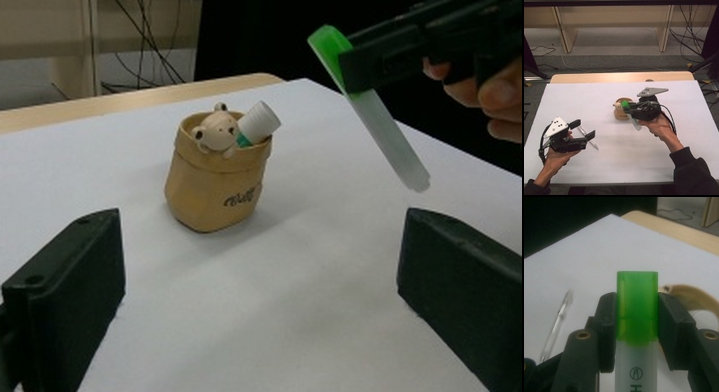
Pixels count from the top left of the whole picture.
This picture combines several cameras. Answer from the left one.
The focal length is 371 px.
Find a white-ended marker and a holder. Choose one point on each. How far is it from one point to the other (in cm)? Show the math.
White-ended marker: pixel (261, 123), depth ≈ 28.7 cm
Holder: pixel (218, 184), depth ≈ 27.9 cm
Gap in the image plane ≈ 5.8 cm
Depth gap = 28.7 - 27.9 = 0.8 cm
Straight-line distance = sqrt(gap in the image plane^2 + depth gap^2) = sqrt(5.8^2 + 0.8^2) = 5.9 cm
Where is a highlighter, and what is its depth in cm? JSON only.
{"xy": [386, 139], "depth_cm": 21.9}
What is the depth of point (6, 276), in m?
0.24
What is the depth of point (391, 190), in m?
0.41
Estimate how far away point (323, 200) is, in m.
0.38
